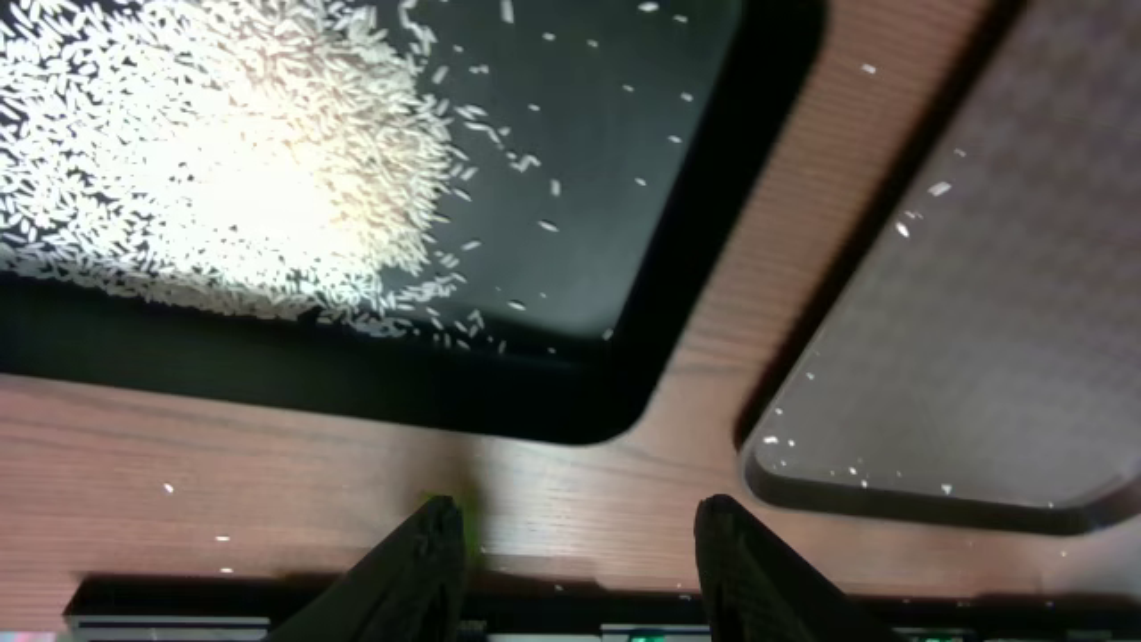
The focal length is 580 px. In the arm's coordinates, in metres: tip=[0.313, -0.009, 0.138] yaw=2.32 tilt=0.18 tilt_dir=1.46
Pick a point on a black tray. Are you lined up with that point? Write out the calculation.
Black tray: at (608, 275)
Where the gripper would land: (527, 196)
Error right in the image: about 0.031 m
Error up in the image: about -0.036 m
Image right, in the arm's axes = (cos(yaw), sin(yaw)) = (cos(2.32), sin(2.32)) = (-0.681, 0.732)
Image up, in the arm's axes = (-sin(yaw), cos(yaw)) = (-0.732, -0.681)
Move = error right * image right + error up * image up = 0.031 * (-0.681, 0.732) + (-0.036) * (-0.732, -0.681) = (0.005, 0.047) m
New position = tip + move = (0.313, -0.009) + (0.005, 0.047) = (0.318, 0.038) m
Distance to move = sqrt(0.005^2 + 0.047^2) = 0.047 m
Lined up (within 0.02 m)? 0.047 >= 0.02, so no
